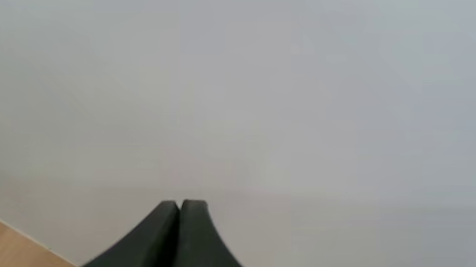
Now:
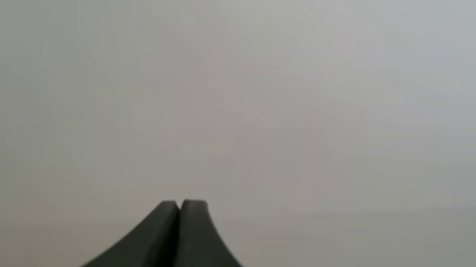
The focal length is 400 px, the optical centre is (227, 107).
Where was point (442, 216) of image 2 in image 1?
out of view
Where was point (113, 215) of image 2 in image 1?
[207, 180]
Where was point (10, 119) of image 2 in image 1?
[57, 45]
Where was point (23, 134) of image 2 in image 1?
[76, 66]
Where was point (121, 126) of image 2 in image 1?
[212, 56]
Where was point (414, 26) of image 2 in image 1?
out of view
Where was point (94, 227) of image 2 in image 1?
[183, 192]
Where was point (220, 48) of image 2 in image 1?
out of view
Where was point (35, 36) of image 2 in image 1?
out of view
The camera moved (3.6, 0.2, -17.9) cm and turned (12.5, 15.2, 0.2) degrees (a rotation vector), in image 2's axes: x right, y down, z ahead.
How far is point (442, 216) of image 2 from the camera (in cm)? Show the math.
Match in image 1: out of view, so can't triangulate
Depth by eye ≈ 43.9 cm
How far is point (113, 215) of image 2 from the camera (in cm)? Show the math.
Match in image 1: (207, 180)
Lens distortion: small
Without the rotation = (207, 180) rotated by (-12.5, -15.2, -0.2) degrees = (91, 283)
Disparity in y = 283 - 215 = 68 px
Pixels from centre = 283 - 107 = 176 px
Depth = (focal length × move down - pixels from centre × move ahead) / disparity = (400 × 0.2 - 176 × (-17.9)) / 68 = (80 - (-3150.4)) / 68 = 3230.4 / 68 = 47.5 cm
